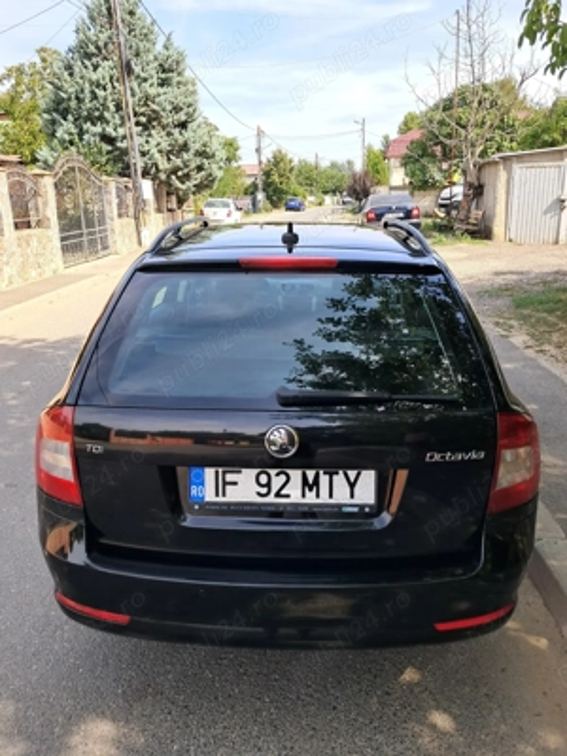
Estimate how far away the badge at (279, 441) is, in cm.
157.5
